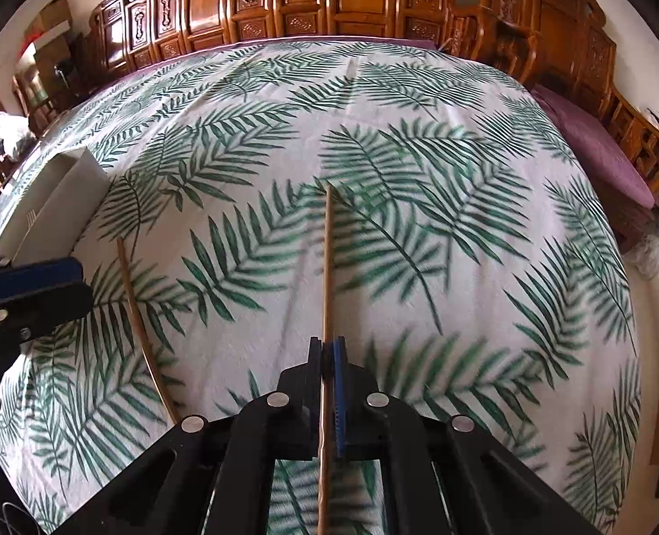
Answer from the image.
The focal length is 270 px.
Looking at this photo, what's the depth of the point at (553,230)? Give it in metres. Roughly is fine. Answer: 0.16m.
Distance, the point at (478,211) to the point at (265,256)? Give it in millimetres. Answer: 147mm.
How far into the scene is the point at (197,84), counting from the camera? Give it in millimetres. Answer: 316mm.
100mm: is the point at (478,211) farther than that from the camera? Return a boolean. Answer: True
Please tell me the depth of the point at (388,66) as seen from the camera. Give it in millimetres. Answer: 309mm.
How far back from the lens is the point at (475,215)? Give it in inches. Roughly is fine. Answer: 7in.
